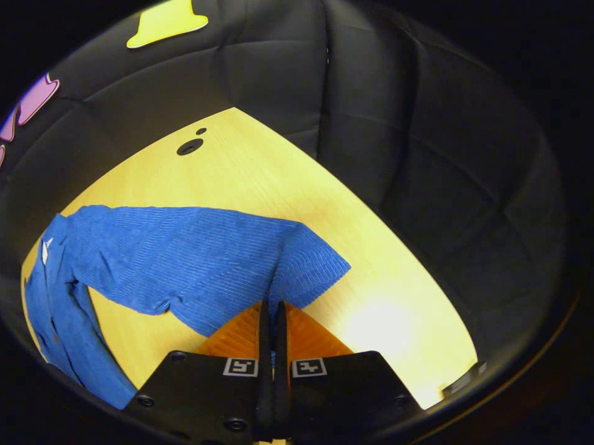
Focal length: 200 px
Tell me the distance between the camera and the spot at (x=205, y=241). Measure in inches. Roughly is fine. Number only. 7
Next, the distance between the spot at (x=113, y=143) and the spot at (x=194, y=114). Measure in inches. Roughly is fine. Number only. 9
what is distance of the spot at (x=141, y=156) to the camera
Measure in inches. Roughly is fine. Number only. 12
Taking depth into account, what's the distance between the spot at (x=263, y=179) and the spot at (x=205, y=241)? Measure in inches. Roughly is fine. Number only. 4
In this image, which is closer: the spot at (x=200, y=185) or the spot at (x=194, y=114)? spot at (x=200, y=185)
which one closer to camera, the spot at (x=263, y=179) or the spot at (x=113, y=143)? spot at (x=263, y=179)
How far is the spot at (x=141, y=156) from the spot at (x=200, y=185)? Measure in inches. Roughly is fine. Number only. 10
